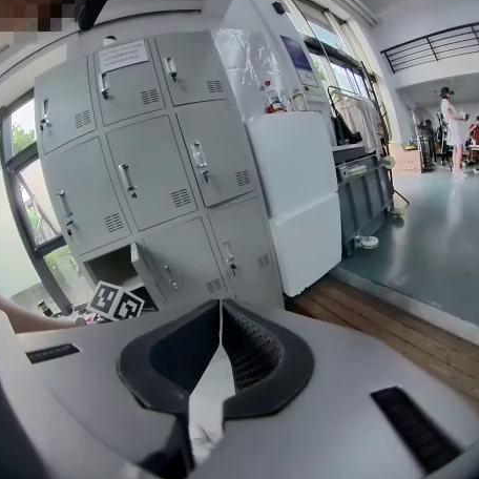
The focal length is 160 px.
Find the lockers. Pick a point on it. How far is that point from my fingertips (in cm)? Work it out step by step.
Where the fingertips would meet: pixel (215, 295), depth ≈ 10.7 cm
Lockers: pixel (154, 161), depth ≈ 57.9 cm
Ahead = object depth - fingertip depth = 57.9 - 10.7 = 47.2 cm
Right of the fingertips ≈ -27.0 cm
Down from the fingertips ≈ -28.7 cm
Straight-line distance = √(ahead² + right² + down²) = √(47.2² + (-27.0)² + (-28.7)²) = 61.5 cm
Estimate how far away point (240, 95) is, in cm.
70.4
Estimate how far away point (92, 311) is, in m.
0.222
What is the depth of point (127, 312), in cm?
24.9
